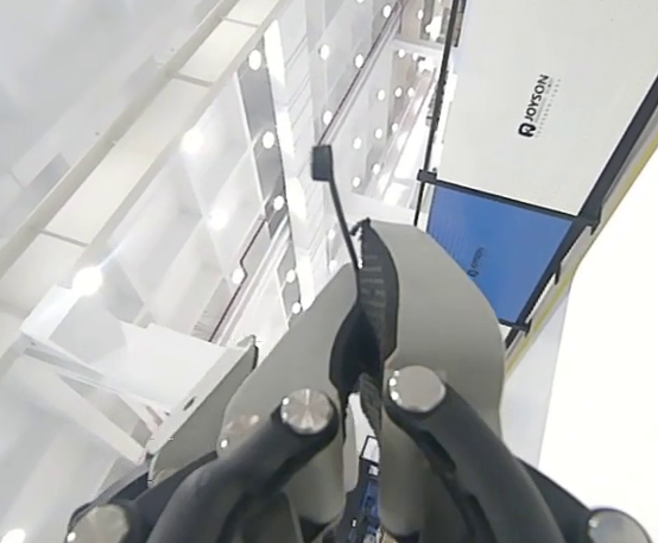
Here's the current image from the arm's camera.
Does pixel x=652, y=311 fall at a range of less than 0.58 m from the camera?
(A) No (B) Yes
(B) Yes
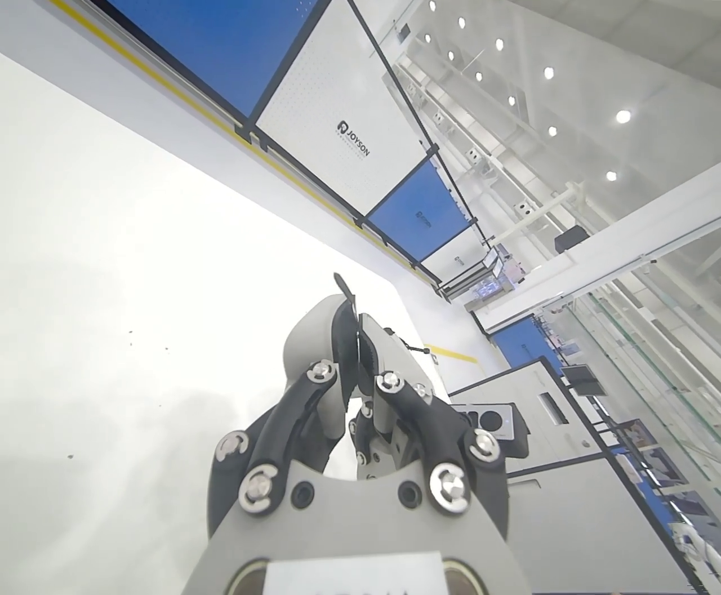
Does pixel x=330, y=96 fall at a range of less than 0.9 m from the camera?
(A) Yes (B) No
(B) No
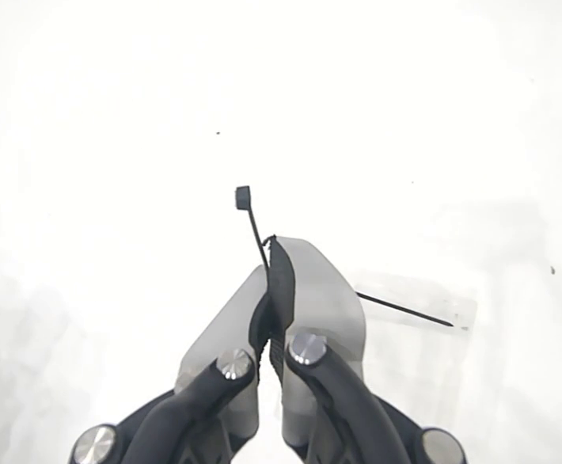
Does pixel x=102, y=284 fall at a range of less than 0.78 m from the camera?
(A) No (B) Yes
(B) Yes
